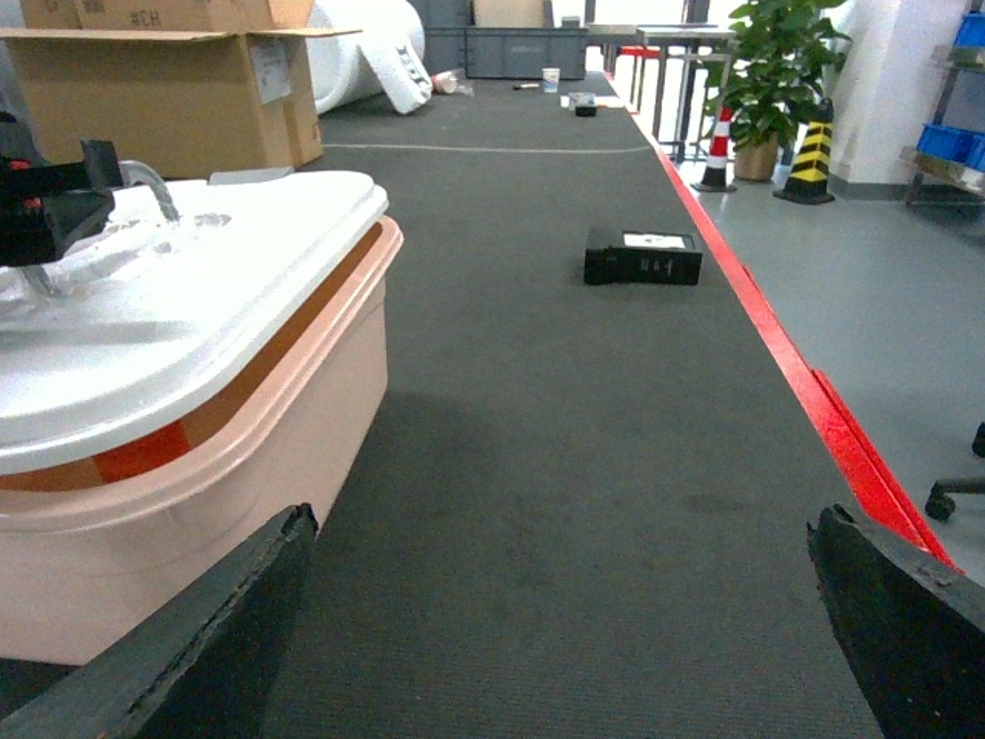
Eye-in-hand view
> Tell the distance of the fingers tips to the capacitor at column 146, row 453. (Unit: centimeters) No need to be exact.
17
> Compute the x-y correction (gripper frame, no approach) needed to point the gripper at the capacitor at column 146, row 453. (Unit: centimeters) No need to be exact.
13 to the left and 6 down
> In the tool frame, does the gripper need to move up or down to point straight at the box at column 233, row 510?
down
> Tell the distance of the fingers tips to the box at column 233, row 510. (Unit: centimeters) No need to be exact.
20
